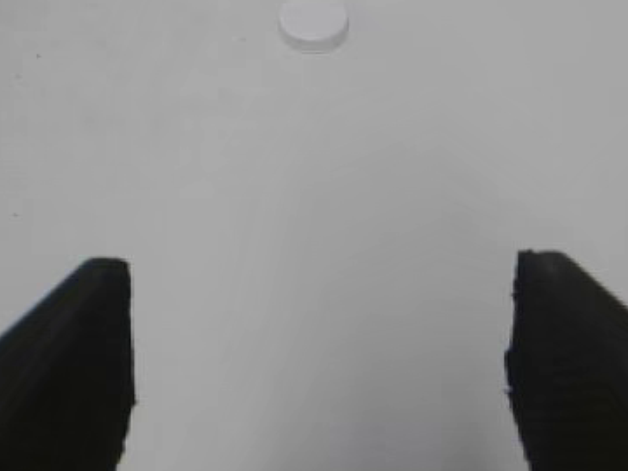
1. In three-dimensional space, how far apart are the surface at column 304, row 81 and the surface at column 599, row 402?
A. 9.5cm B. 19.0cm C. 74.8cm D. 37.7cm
D. 37.7cm
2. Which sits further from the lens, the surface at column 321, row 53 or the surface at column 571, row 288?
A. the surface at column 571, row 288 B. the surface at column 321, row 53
B. the surface at column 321, row 53
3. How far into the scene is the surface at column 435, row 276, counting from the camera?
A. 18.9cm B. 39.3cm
B. 39.3cm
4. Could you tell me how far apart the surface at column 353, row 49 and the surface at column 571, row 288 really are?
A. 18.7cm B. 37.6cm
B. 37.6cm
